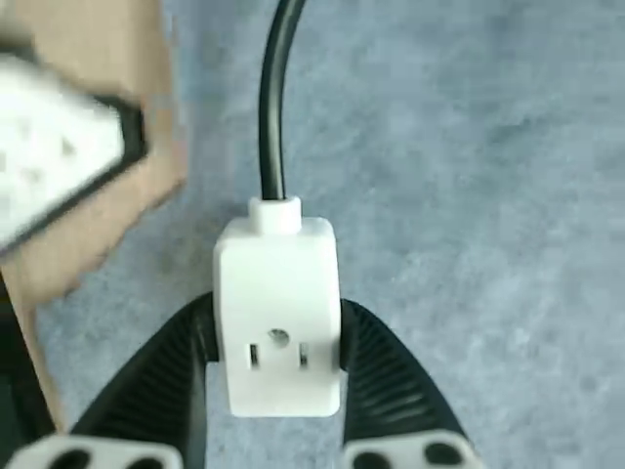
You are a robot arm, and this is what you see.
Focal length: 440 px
The true width of the white outlet socket @ (x=278, y=313) is 3.2 cm.
At full length, the white outlet socket @ (x=278, y=313) measures close to 5.7 cm.
